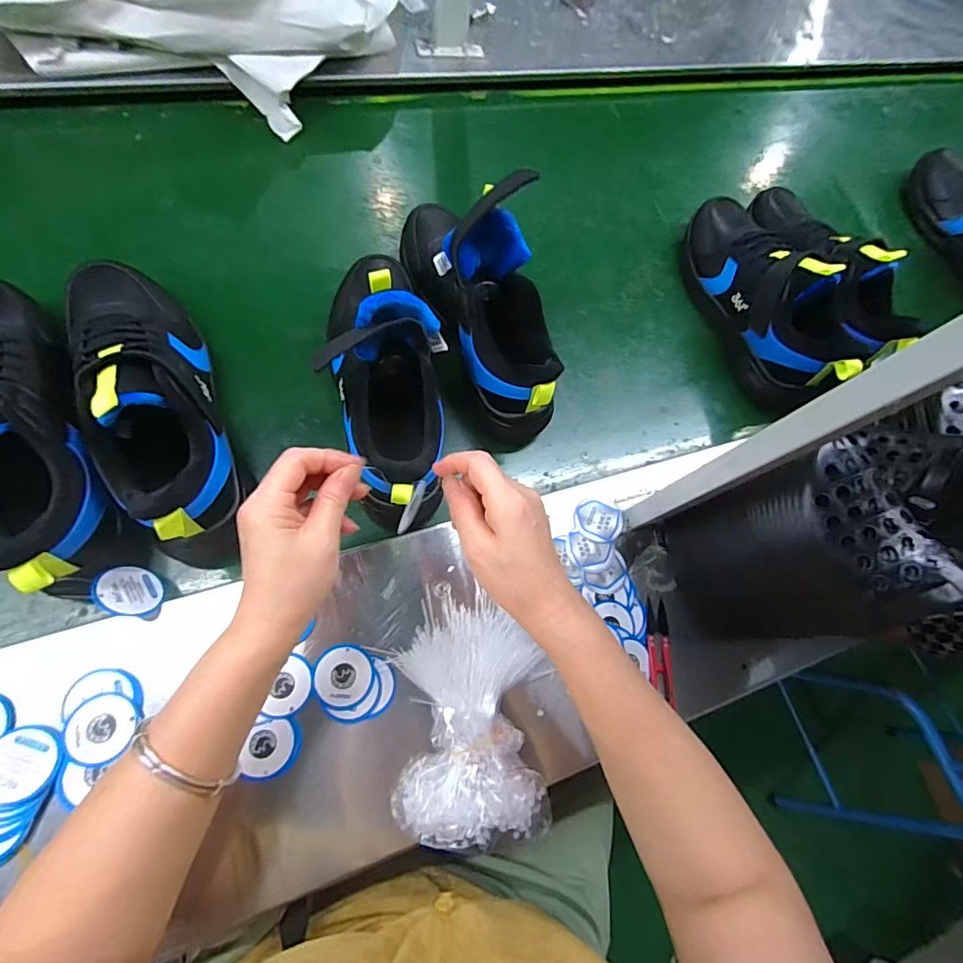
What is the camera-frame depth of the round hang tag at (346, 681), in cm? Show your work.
Opposite edges: (343, 645), (343, 709)
True size across the view ≈ 5.2 cm
Apparent size = 709 − 645 = 64 px
Focal length ≈ 510 px
Depth = focal length × true size ÷ apparent size = 510 × 5.2 ÷ 64 = 41.4 cm
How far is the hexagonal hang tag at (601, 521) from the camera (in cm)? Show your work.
Opposite edges: (573, 521), (623, 521)
True size across the view ≈ 5.0 cm
Apparent size = 623 − 573 = 50 px
Depth = focal length × true size ÷ apparent size = 510 × 5.0 ÷ 50 = 51.0 cm
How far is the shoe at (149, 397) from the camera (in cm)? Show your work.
Opposite edges: (101, 261), (203, 569)
True size across the view ≈ 28.1 cm
Apparent size = √((203 − 101)² + (569 − 261)²) = 324 px
Depth = focal length × true size ÷ apparent size = 510 × 28.1 ÷ 324 = 44.2 cm
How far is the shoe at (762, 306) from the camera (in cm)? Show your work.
Opposite edges: (719, 196), (828, 389)
True size across the view ≈ 25.7 cm
Apparent size = √((828 − 719)² + (389 − 196)²) = 222 px
Depth = focal length × true size ÷ apparent size = 510 × 25.7 ÷ 222 = 59.0 cm
